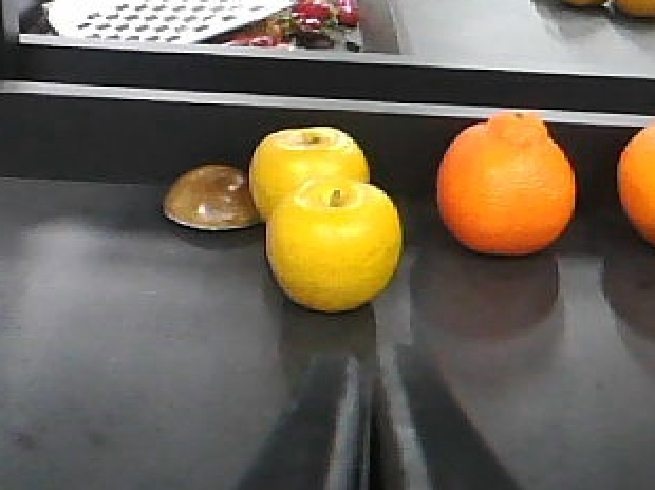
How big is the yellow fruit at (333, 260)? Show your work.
Actual span ≈ 8.4 cm
Edge pixels: (333, 178), (333, 311)
Span in the image = 311 − 178 = 133 px
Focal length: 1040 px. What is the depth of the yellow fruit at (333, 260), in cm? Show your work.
Distance = focal length × actual span ÷ span in the image = 1040 × 8.4 ÷ 133 = 65.7 cm
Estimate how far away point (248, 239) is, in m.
0.727
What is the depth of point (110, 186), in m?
0.788
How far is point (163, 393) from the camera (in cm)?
56.3
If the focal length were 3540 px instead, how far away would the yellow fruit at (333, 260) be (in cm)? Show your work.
Distance = focal length × actual span ÷ span in the image = 3540 × 8.4 ÷ 133 = 223.6 cm
